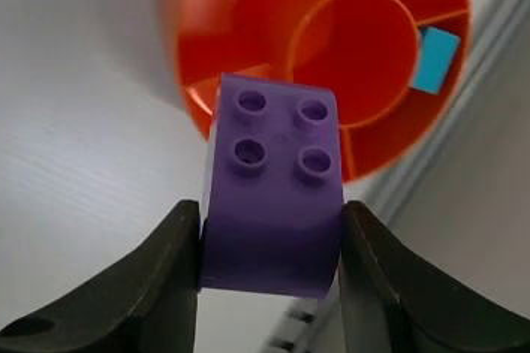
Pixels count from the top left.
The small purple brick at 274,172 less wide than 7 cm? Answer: Yes.
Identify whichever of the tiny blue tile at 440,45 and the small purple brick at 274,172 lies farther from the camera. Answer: tiny blue tile
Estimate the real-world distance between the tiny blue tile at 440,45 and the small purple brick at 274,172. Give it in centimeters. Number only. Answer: 18.5
